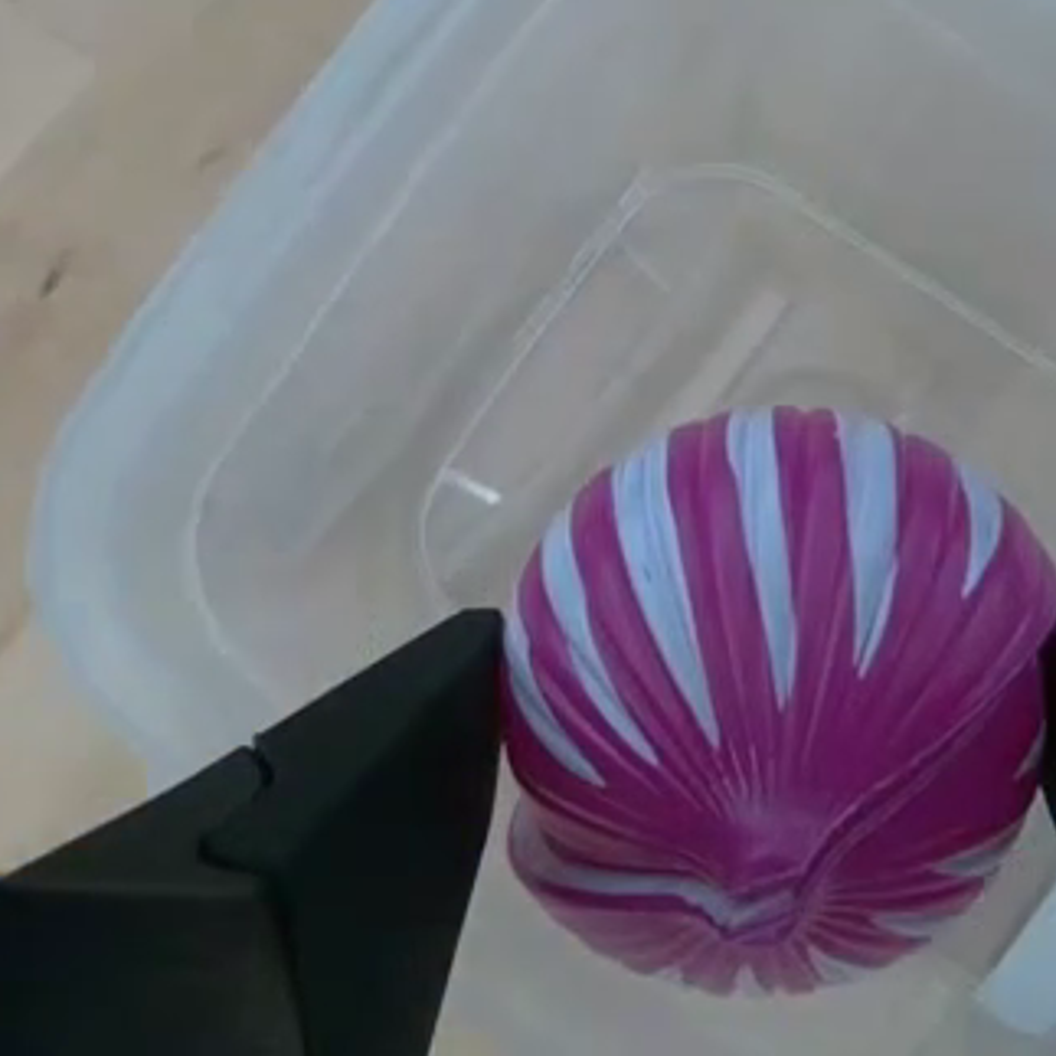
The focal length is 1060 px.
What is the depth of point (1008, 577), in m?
0.09
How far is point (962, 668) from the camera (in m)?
0.09
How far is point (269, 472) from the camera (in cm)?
15.8
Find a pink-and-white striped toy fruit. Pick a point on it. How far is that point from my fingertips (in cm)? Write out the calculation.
Where the fingertips would meet: at (776, 665), depth ≈ 11.0 cm
Pink-and-white striped toy fruit: at (783, 616), depth ≈ 8.8 cm
Forward = object depth - fingertip depth = 8.8 - 11.0 = -2.2 cm
Right of the fingertips ≈ -0.1 cm
Down from the fingertips ≈ -0.8 cm
Total distance = sqrt(forward^2 + right^2 + down^2) = sqrt((-2.2)^2 + (-0.1)^2 + (-0.8)^2) = 2.3 cm
